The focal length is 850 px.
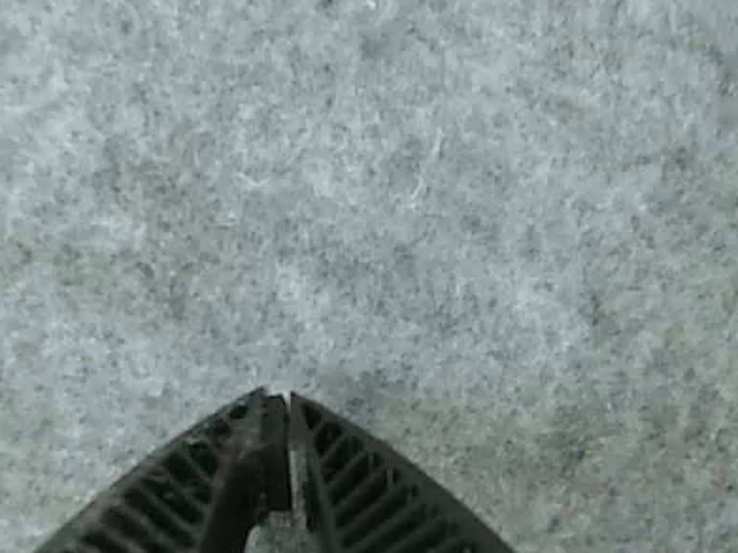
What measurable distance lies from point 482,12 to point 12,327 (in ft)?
0.287

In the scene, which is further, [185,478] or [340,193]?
[340,193]

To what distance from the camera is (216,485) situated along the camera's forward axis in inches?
4.22

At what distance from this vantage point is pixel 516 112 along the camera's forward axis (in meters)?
0.140

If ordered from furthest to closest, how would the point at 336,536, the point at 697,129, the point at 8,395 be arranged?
1. the point at 697,129
2. the point at 8,395
3. the point at 336,536

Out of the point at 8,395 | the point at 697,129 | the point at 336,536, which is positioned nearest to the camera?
the point at 336,536

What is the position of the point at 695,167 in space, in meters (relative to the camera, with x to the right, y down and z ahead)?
(0.054, -0.018, 0.147)

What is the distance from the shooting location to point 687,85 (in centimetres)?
14.7

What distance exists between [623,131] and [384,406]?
5.9cm

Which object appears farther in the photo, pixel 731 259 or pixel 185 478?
pixel 731 259

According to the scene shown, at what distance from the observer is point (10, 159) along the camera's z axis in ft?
0.412

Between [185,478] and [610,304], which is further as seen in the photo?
[610,304]

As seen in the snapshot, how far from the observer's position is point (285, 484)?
123 millimetres

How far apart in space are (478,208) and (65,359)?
69 millimetres

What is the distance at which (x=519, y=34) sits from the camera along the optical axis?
0.140m

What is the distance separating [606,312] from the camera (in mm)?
144

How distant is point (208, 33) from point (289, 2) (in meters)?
0.013

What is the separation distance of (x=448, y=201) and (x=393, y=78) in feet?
0.069

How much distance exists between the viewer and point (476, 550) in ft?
0.316

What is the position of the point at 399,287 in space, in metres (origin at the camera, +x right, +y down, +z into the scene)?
(0.005, 0.002, 0.137)

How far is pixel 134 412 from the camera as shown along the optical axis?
0.129m

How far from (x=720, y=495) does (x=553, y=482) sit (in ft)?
0.099

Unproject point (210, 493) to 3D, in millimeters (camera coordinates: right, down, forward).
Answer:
(-20, 28, 107)
